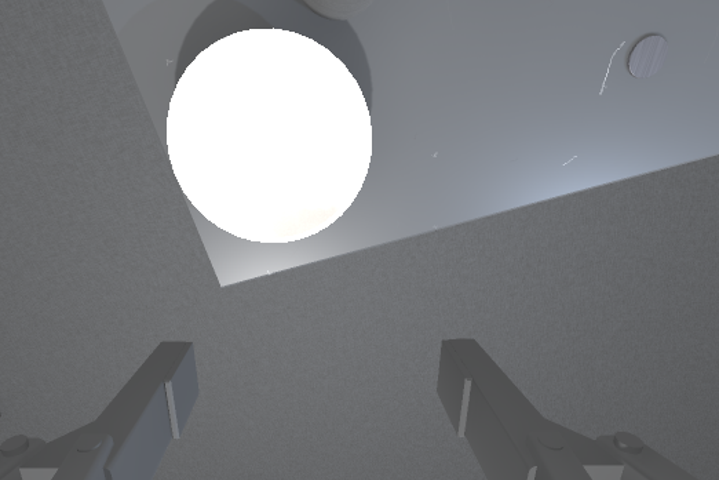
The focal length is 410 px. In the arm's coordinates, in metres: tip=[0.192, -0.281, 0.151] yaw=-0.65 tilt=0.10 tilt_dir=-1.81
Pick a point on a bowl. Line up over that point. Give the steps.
Bowl: pixel (269, 135)
Spot straight below the gripper: (306, 227)
Offset right in the image ≈ -0.020 m
Offset up in the image ≈ 0.056 m
Image right, in the arm's axes = (cos(yaw), sin(yaw)) = (cos(-0.65), sin(-0.65)) = (0.796, -0.605)
Image up, in the arm's axes = (-sin(yaw), cos(yaw)) = (0.605, 0.796)
Move = offset right * image right + offset up * image up = -0.020 * (0.796, -0.605) + 0.056 * (0.605, 0.796) = (0.018, 0.057) m
Target = tip + move = (0.192, -0.281) + (0.018, 0.057) = (0.210, -0.224) m
Distance to move = sqrt(0.018^2 + 0.057^2) = 0.060 m
Lined up to begin with (within 0.02 m)? 0.060 >= 0.02, so no
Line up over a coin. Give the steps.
Coin: pixel (648, 57)
Spot straight below the gripper: (306, 227)
Offset right in the image ≈ 0.188 m
Offset up in the image ≈ 0.093 m
Image right, in the arm's axes = (cos(yaw), sin(yaw)) = (cos(-0.65), sin(-0.65)) = (0.796, -0.605)
Image up, in the arm's axes = (-sin(yaw), cos(yaw)) = (0.605, 0.796)
Move = offset right * image right + offset up * image up = 0.188 * (0.796, -0.605) + 0.093 * (0.605, 0.796) = (0.206, -0.040) m
Target = tip + move = (0.192, -0.281) + (0.206, -0.040) = (0.398, -0.321) m
Distance to move = sqrt(0.206^2 + (-0.040)^2) = 0.210 m
Lined up to begin with (within 0.02 m)? 0.210 >= 0.02, so no
